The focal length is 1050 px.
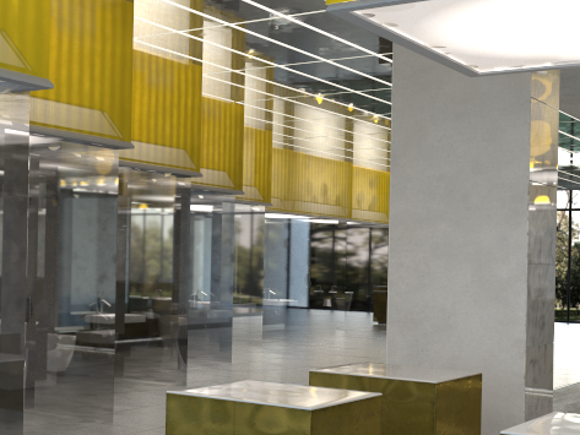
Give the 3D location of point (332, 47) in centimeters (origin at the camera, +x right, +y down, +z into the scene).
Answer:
(64, -281, 1876)

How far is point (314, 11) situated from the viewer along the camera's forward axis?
16184 millimetres

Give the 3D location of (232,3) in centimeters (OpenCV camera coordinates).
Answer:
(-78, -299, 1531)

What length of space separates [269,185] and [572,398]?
10.9 meters

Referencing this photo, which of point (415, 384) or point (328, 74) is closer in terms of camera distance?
point (415, 384)

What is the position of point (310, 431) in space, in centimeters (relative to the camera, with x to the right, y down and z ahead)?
(15, 169, 876)

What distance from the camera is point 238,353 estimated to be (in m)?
27.6

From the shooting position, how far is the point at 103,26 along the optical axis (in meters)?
14.3

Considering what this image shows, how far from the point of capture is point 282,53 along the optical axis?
19122 millimetres

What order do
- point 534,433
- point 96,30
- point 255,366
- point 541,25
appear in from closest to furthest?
point 534,433, point 541,25, point 96,30, point 255,366

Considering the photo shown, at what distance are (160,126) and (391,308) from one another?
19.0ft

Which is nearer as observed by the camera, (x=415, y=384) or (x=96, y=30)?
(x=415, y=384)

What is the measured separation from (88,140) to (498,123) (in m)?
4.95

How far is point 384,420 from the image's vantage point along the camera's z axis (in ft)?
38.3

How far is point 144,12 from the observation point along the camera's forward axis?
15.6m

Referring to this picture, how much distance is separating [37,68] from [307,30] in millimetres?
8390

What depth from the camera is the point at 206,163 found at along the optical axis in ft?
77.3

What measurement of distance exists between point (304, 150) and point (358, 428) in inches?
1022

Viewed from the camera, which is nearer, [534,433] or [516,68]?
[534,433]

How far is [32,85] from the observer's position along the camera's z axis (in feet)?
30.8

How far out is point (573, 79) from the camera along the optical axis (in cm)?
1943

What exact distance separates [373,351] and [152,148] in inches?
544

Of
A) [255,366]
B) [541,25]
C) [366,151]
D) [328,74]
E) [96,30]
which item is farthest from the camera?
[366,151]
